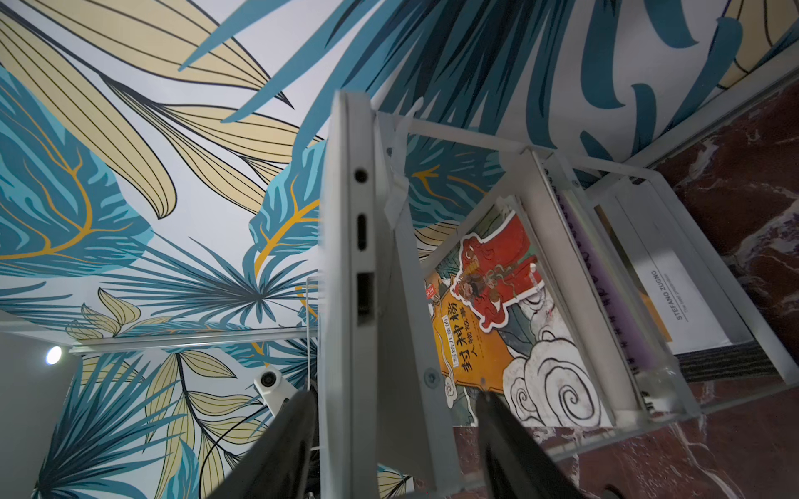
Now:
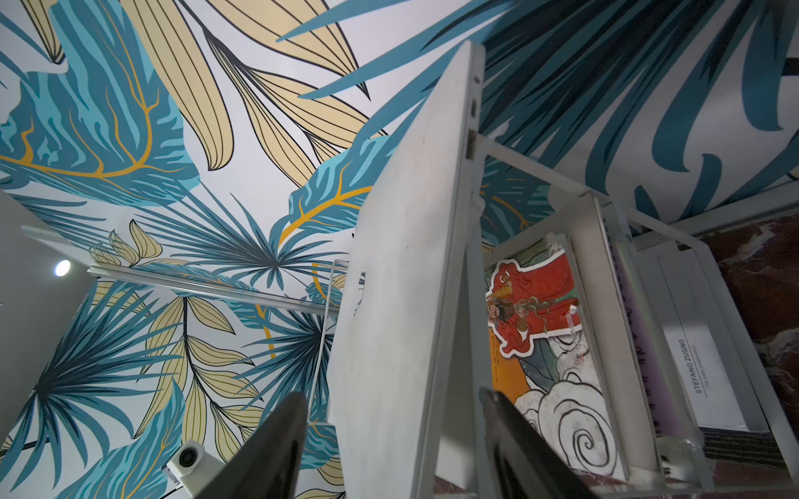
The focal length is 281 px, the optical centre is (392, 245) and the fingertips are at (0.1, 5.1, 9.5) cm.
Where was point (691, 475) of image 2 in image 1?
[676, 403]
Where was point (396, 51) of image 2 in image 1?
[302, 52]
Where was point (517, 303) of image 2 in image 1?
[485, 275]
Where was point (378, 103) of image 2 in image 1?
[303, 110]
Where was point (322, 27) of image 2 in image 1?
[219, 45]
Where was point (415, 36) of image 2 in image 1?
[316, 33]
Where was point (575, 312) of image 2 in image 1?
[535, 269]
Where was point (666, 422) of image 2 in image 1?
[641, 357]
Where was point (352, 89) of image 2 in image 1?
[272, 102]
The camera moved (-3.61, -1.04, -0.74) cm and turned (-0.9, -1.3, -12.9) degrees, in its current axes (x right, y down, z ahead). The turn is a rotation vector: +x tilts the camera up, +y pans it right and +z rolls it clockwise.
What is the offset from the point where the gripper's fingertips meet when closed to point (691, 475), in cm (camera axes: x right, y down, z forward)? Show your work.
Match in image 1: (676, 403)
Lens distortion: small
Without the rotation = (676, 403) rotated by (0.9, 1.3, 12.9) degrees = (643, 461)
Disparity in x = 643 - 691 = -48 px
Pixels from centre = 643 - 392 = 251 px
Depth = (focal length × move right - pixels from centre × move ahead) / disparity = (281 × (-3.61) - 251 × (-0.74)) / (-48) = (-1014.41 - (-185.74)) / (-48) = -828.67 / (-48) = 17.3 cm
Right of the camera ≈ 18.4 cm
Down from the camera ≈ 13.3 cm
Offset = (right, down, depth) - fingertips = (18.4, 13.3, 17.3) - (0.1, 5.1, 9.5) = (18.3, 8.2, 7.8) cm
Between the fingers? no
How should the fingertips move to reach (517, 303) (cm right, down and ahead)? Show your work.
Match in image 1: (485, 275)
Lens distortion: small
Without the rotation = (485, 275) rotated by (0.9, 1.3, 12.9) degrees = (483, 292)
Disparity in x = 483 - 517 = -34 px
Pixels from centre = 483 - 392 = 91 px
Depth = (focal length × move right - pixels from centre × move ahead) / disparity = (281 × (-3.61) - 91 × (-0.74)) / (-34) = (-1014.41 - (-67.34)) / (-34) = -947.07 / (-34) = 27.9 cm
Right of the camera ≈ 12.4 cm
Down from the camera ≈ 5.4 cm
Offset = (right, down, depth) - fingertips = (12.4, 5.4, 27.9) - (0.1, 5.1, 9.5) = (12.3, 0.3, 18.4) cm
Between the fingers? no
